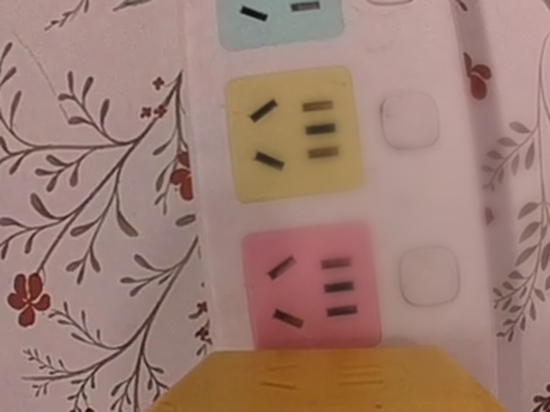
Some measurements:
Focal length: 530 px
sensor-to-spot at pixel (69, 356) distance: 172 mm
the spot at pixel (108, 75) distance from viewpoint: 175 mm
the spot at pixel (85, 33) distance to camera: 176 mm
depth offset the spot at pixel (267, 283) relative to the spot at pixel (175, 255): -32 mm
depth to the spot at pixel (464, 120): 137 mm
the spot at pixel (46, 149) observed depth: 176 mm
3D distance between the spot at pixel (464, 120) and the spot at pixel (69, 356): 148 mm
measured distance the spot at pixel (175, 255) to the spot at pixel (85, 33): 86 mm
